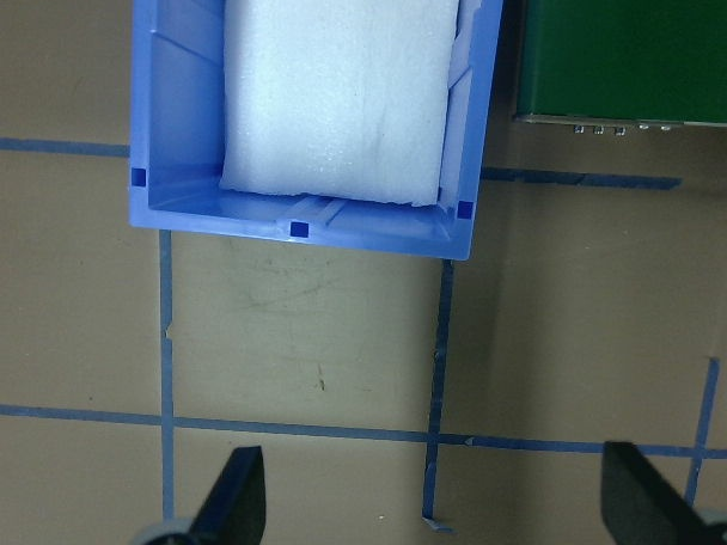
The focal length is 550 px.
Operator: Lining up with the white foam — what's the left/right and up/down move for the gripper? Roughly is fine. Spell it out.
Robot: Five centimetres left and eighteen centimetres up.
